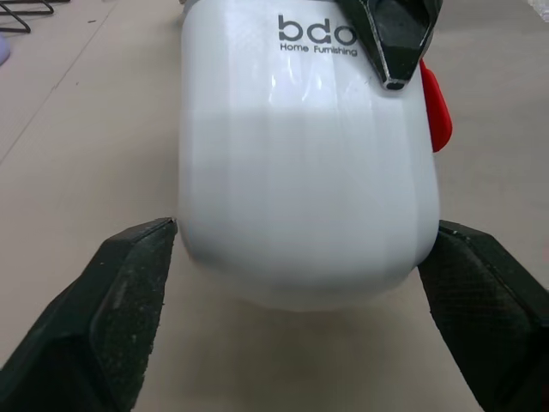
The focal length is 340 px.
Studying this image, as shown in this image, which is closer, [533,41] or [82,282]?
[82,282]

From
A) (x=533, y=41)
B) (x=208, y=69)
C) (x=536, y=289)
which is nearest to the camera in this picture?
(x=536, y=289)

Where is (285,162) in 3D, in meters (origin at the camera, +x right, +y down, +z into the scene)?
(0.002, -0.009, 0.075)

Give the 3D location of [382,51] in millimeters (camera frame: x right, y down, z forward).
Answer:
(24, -34, 76)

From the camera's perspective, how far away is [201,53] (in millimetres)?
85

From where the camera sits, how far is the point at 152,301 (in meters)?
0.08

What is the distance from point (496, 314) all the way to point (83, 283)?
0.08m

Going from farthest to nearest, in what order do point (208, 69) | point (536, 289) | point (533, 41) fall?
point (533, 41) > point (208, 69) > point (536, 289)

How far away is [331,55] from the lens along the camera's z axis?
81 mm

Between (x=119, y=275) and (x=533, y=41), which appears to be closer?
(x=119, y=275)

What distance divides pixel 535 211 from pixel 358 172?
10.8 cm

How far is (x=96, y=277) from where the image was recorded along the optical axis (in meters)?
0.06

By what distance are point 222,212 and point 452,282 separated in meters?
0.06

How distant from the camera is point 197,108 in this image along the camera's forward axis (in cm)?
8.2

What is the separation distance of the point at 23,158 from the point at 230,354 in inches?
8.77

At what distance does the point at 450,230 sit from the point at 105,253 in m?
0.08

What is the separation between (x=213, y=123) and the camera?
80mm

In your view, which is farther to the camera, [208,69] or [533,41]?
[533,41]

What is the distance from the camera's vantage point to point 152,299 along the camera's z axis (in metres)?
0.08

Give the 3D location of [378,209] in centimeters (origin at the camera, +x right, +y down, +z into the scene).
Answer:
(2.3, 0.1, 7.5)

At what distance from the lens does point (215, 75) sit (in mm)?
82

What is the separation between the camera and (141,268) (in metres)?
0.08

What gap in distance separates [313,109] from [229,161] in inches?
0.91
